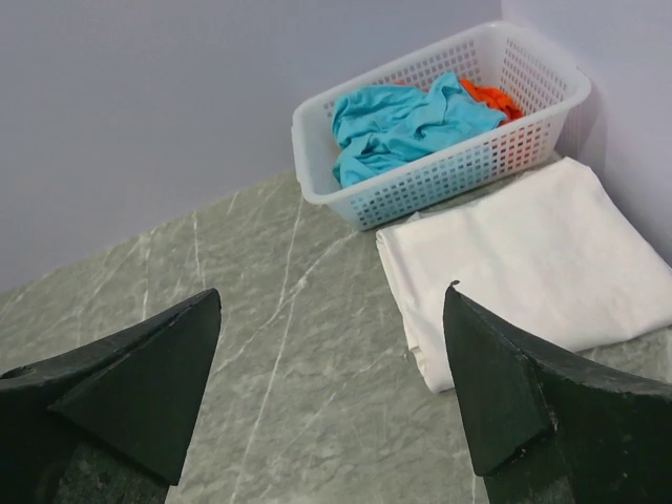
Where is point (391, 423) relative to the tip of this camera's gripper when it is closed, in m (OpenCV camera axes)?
(0.050, 0.148, 0.246)

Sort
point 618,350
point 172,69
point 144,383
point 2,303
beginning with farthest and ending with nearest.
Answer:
point 2,303
point 172,69
point 618,350
point 144,383

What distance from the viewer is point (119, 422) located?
0.085 m

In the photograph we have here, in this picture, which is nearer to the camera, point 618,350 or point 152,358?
point 152,358

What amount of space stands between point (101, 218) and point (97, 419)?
31.75 inches

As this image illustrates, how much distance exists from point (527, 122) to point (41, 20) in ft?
2.068

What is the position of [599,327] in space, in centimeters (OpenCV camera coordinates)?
(22.9, 6.9, 36.8)

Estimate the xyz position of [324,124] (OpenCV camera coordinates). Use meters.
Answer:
(-0.032, -0.202, 0.664)

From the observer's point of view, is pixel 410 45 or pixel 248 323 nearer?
pixel 248 323

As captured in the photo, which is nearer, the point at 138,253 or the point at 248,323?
the point at 248,323

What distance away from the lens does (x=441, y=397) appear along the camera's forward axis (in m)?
0.394

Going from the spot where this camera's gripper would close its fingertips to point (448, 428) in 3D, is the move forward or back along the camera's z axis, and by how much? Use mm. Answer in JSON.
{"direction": "forward", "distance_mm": 224}

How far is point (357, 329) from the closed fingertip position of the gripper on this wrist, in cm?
33.7

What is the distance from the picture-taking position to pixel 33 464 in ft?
0.209

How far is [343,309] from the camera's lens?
50.3 centimetres

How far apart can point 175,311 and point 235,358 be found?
41.8 cm

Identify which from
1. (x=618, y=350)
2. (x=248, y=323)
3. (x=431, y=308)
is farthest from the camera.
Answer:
(x=248, y=323)

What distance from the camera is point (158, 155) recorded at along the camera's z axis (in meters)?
0.696

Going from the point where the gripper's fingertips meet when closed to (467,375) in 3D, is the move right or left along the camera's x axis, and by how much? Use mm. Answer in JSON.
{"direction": "right", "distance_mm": 41}

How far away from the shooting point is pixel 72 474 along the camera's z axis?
0.236ft

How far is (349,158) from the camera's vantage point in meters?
0.560

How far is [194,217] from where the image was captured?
29.79 inches

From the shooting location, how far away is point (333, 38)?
607mm

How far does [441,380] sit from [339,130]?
401 millimetres

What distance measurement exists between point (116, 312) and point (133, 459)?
661 millimetres

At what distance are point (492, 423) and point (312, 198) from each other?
41.3cm

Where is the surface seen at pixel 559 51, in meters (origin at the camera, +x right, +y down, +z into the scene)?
(0.261, -0.241, 0.497)
